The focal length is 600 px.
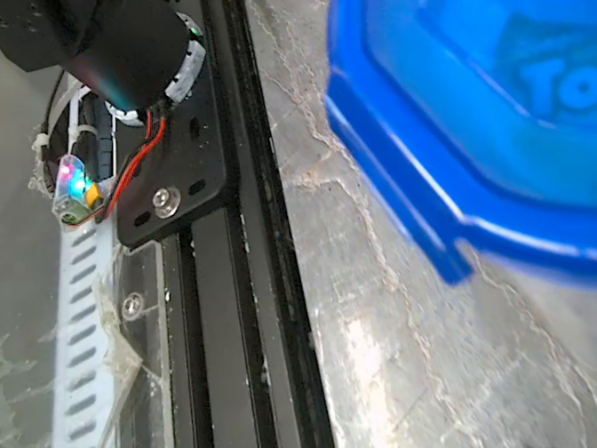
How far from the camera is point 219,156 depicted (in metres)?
0.298

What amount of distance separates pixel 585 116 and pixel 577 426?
14.6 centimetres

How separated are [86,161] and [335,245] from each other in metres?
0.167

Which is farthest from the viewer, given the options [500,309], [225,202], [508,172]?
[225,202]

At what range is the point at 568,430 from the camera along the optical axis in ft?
0.628

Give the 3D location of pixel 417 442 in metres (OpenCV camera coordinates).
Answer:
(0.041, 0.068, 0.214)

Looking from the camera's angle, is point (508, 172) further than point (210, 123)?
No

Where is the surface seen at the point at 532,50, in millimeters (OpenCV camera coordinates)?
(32, -23, 79)

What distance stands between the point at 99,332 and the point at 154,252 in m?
0.044

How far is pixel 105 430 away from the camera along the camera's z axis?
0.278 m

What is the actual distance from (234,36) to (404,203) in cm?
29.1

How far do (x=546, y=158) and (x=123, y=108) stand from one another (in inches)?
11.55

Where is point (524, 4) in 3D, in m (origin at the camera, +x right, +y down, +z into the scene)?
(0.032, -0.029, 0.081)

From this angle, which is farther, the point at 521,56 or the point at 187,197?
the point at 187,197

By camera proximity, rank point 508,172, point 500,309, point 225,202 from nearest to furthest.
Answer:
point 508,172, point 500,309, point 225,202

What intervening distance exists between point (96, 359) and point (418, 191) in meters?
0.252

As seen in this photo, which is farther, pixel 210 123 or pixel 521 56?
pixel 210 123

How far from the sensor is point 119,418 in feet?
0.913

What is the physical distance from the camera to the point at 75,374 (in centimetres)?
30.3

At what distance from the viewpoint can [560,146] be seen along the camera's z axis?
7.4 cm

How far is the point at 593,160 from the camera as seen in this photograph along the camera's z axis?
0.071m

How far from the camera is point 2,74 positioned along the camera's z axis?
0.467 m

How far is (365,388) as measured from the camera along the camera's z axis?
0.754 feet
